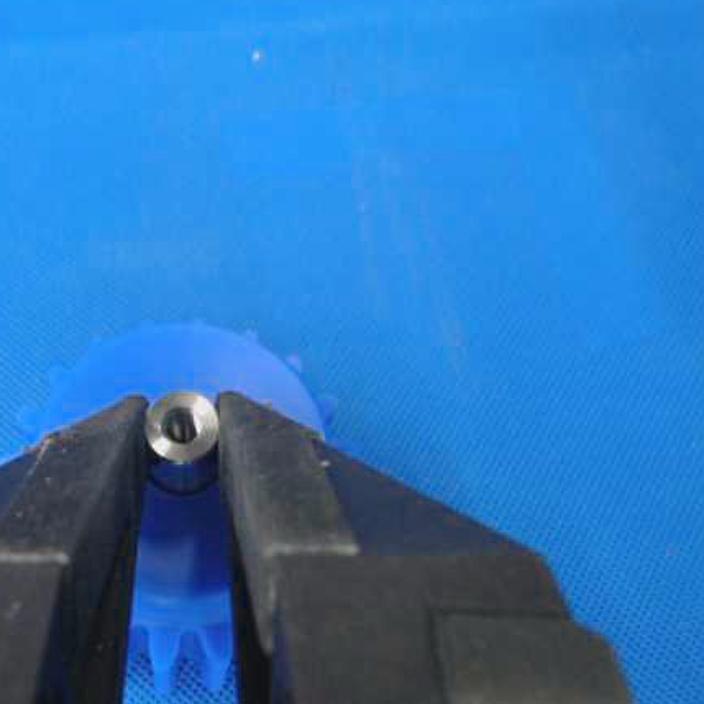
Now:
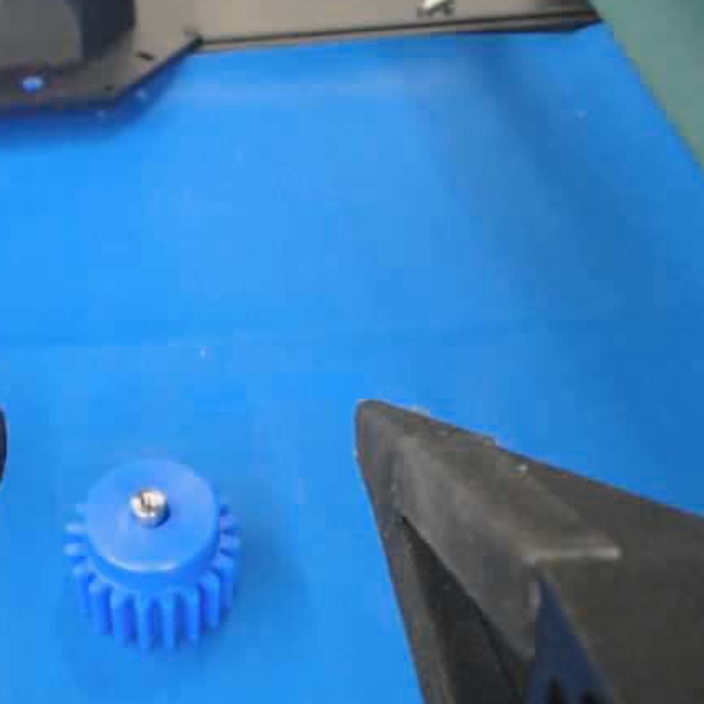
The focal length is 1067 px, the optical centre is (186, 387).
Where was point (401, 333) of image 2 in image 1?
[617, 11]
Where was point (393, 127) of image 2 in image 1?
out of view
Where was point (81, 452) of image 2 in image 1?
[22, 264]
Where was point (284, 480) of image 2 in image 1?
[418, 318]
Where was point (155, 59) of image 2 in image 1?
out of view
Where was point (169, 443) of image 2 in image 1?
[193, 244]
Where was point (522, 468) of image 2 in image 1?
on the gripper
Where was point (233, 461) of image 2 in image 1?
[318, 281]
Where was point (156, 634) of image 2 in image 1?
[186, 669]
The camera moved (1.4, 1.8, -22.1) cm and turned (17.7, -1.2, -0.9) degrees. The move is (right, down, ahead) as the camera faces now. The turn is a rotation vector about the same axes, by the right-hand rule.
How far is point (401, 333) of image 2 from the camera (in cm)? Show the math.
In image 1: (617, 11)
Lens distortion: small
With the camera's turn undone = (617, 11) rotated by (-17.7, 1.2, 0.9) degrees = (621, 360)
Parallax in x = 621 - 401 = 220 px
Pixels from centre = 621 - 186 = 435 px
Depth = (focal length · move right - pixels from centre · move ahead) / parallax = (1067 · 1.4 - 435 · (-22.1)) / 220 = (1493.8 - (-9613.5)) / 220 = 11107.3 / 220 = 50.5 cm
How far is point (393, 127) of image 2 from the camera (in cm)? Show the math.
In image 1: out of view, so can't triangulate
Depth by eye ≈ 61.2 cm
